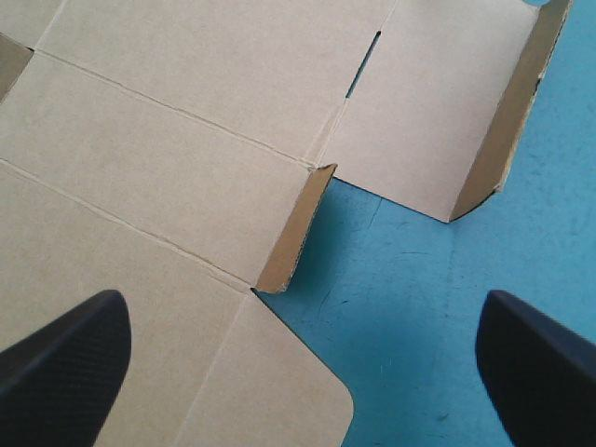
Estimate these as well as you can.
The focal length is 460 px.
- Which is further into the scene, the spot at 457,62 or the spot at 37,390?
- The spot at 457,62 is further away.
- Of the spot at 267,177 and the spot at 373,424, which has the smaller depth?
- The spot at 373,424, it seems.
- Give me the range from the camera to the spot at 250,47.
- About 0.379 m from the camera.
